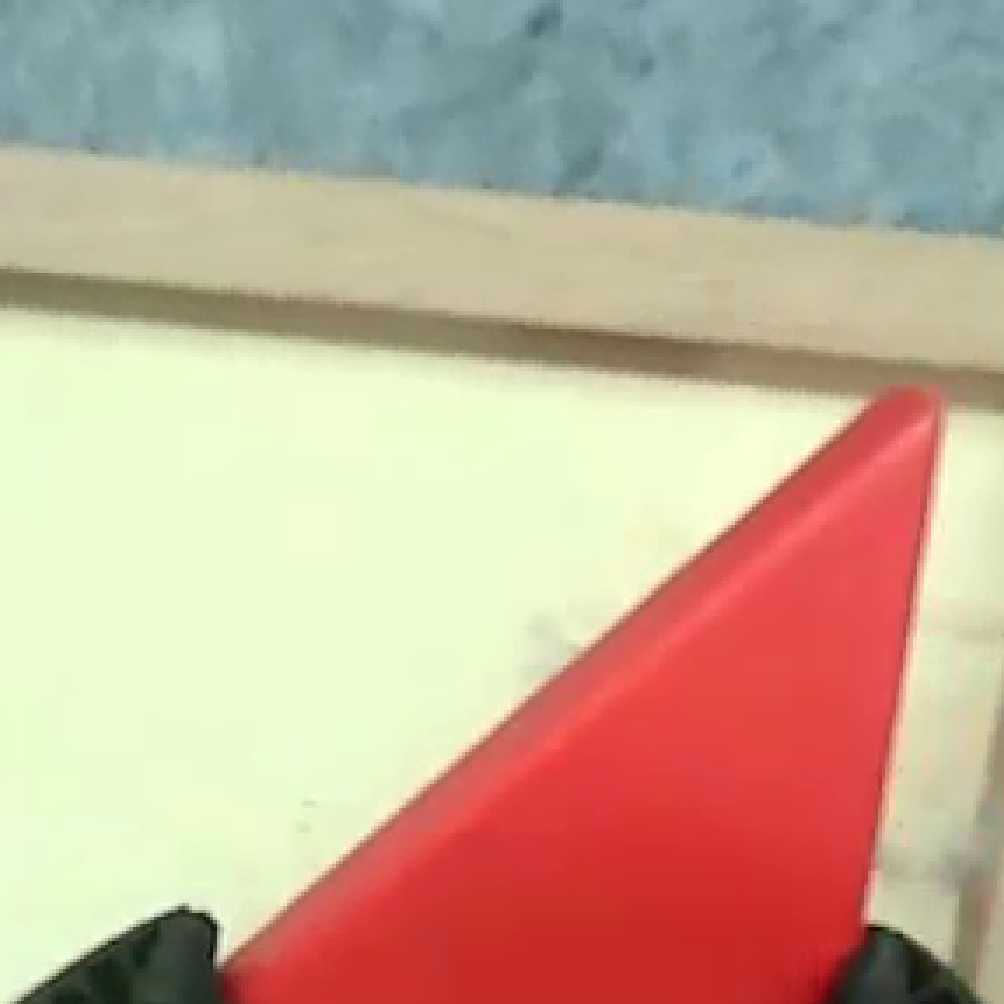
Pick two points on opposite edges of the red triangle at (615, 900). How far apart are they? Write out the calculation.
Real size ~ 3.9 cm
Edges: (342, 857), (857, 939)
Apparent size = sqrt((857 - 342)**2 + (939 - 857)**2) = 521 px
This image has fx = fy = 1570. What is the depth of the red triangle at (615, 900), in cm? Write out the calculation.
Distance from the camera = focal length * real size / apparent size = 1570 * 3.9 / 521 = 11.8 cm
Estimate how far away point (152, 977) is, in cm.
11.1
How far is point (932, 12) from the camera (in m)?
0.121
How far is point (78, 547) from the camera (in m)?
0.138
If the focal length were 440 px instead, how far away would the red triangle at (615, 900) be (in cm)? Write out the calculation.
Distance from the camera = focal length * real size / apparent size = 440 * 3.9 / 521 = 3.3 cm
